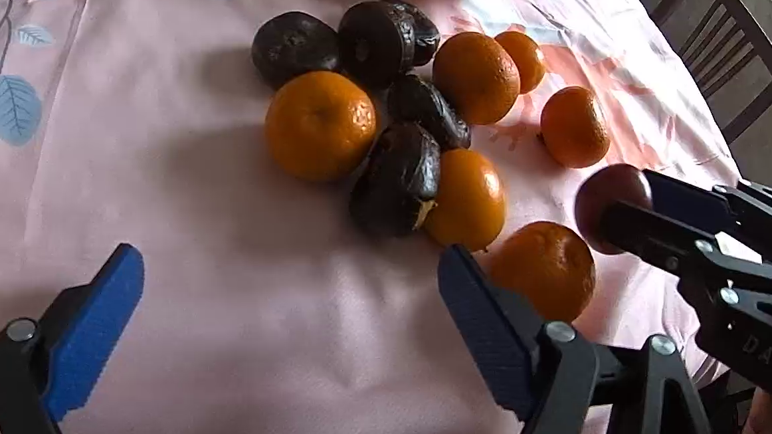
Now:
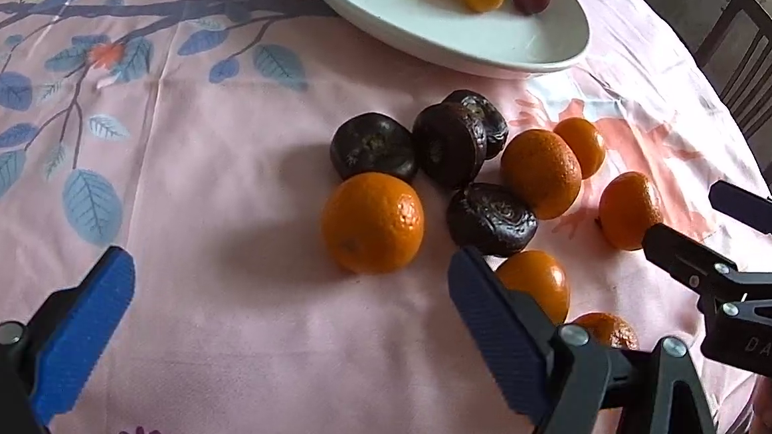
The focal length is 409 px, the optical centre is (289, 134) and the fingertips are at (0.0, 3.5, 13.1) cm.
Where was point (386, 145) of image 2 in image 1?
[308, 41]
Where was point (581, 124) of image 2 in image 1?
[521, 38]
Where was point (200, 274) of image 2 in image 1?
[118, 165]
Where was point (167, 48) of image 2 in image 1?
out of view
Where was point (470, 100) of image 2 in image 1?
[400, 6]
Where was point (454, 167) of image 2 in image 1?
[382, 66]
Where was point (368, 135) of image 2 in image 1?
[289, 31]
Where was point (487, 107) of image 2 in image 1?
[418, 14]
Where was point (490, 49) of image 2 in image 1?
out of view
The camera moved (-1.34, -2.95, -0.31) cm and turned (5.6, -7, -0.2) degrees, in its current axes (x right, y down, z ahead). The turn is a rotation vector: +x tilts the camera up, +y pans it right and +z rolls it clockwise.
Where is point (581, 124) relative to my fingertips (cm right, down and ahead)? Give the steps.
Match in image 1: (521, 38)
Lens distortion: too large to triangulate
Depth by eye ≈ 18.8 cm
Right of the camera ≈ 16.5 cm
Down from the camera ≈ -0.6 cm
Offset = (right, down, depth) - fingertips = (16.5, -0.6, 18.8) - (0.0, 3.5, 13.1) = (16.5, -4.1, 5.7) cm
Is that point where the fingertips would close? no
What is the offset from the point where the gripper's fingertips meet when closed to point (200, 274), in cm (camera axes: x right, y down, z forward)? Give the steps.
Match in image 1: (118, 165)
Lens distortion: too large to triangulate
Depth by eye ≈ 15.6 cm
Right of the camera ≈ -3.6 cm
Down from the camera ≈ 5.7 cm
Offset = (right, down, depth) - fingertips = (-3.6, 5.7, 15.6) - (0.0, 3.5, 13.1) = (-3.6, 2.2, 2.5) cm
Is that point where the fingertips would close? no
